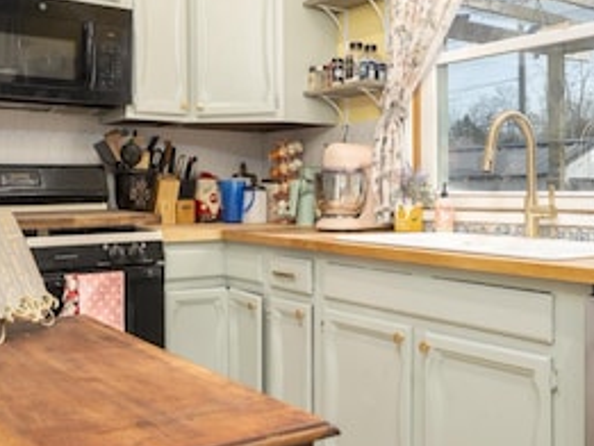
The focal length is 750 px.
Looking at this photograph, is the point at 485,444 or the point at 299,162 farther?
the point at 299,162

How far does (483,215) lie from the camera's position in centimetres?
296

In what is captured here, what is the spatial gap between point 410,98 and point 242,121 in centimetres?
82

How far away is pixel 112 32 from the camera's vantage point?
317 cm

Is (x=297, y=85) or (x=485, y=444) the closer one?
(x=485, y=444)

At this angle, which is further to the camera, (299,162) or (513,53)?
(299,162)

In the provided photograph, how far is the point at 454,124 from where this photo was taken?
3197mm

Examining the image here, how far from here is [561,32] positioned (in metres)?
2.71

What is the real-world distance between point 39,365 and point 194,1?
2.49m

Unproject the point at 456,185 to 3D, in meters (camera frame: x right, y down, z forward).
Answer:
(0.66, -0.17, 3.17)

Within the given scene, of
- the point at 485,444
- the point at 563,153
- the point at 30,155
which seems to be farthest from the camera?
the point at 30,155

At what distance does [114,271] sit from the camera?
2.90m

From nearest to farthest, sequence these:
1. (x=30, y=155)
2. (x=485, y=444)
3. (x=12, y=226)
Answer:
(x=12, y=226) → (x=485, y=444) → (x=30, y=155)

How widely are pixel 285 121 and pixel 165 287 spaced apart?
3.28 ft

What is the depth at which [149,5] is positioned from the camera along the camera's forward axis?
11.0 ft

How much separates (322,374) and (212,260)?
756mm

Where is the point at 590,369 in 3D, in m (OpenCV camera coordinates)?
(0.70, 0.35, 1.87)

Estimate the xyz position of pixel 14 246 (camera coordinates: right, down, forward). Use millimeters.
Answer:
(-644, 51, 1693)

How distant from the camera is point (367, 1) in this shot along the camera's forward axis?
11.3 feet

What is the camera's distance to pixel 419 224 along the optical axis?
3.06m

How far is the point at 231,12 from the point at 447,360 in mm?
1997

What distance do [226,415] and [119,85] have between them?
2.40 metres

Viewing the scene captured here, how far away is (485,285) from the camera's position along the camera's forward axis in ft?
6.96
